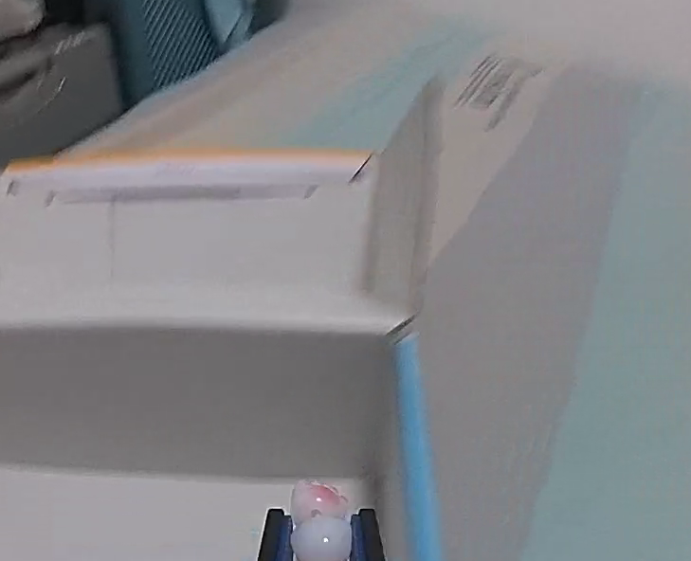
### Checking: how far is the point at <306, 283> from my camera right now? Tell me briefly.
Looking through the camera, the point at <306, 283> is about 49.1 centimetres away.

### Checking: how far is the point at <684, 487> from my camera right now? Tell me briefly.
Looking through the camera, the point at <684, 487> is about 33.2 centimetres away.

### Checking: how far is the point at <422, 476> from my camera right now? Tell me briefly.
Looking through the camera, the point at <422, 476> is about 20.4 centimetres away.

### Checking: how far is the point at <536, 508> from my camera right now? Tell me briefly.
Looking through the camera, the point at <536, 508> is about 32.2 centimetres away.

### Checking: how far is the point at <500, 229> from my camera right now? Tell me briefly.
Looking through the camera, the point at <500, 229> is about 59.6 centimetres away.

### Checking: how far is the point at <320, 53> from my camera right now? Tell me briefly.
Looking through the camera, the point at <320, 53> is about 100.7 centimetres away.

